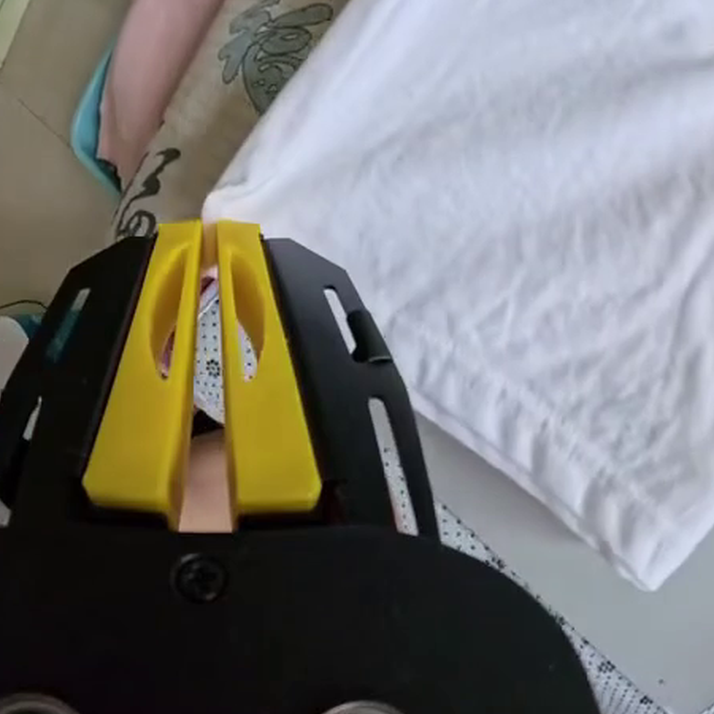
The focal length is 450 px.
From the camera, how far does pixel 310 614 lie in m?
0.052

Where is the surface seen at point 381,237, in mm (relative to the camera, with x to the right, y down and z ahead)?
(11, -47, 181)

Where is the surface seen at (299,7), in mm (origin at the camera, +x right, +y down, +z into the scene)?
(-19, -180, 188)

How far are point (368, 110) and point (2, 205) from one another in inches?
59.93

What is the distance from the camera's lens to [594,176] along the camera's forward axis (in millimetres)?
158

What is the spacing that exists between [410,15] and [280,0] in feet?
0.294

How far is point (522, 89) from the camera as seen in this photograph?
0.160 m

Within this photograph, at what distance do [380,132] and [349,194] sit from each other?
0.029m

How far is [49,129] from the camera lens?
957 millimetres

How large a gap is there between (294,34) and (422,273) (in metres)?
0.140

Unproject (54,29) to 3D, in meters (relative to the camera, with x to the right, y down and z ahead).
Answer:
(-0.900, -1.006, 0.917)

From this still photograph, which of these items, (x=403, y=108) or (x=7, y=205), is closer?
(x=403, y=108)

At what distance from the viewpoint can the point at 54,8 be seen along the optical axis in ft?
2.973

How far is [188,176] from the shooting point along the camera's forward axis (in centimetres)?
22.2

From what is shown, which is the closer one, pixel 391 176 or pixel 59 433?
pixel 59 433

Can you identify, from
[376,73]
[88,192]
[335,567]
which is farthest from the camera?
[88,192]

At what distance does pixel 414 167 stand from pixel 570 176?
6.3cm

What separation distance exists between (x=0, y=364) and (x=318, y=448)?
0.806 metres

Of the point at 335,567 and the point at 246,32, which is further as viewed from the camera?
the point at 246,32

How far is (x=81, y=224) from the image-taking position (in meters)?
0.940

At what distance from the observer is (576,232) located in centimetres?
16.5

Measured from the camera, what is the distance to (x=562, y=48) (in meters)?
0.152

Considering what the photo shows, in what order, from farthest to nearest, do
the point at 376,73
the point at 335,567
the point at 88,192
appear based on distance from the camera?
1. the point at 88,192
2. the point at 376,73
3. the point at 335,567
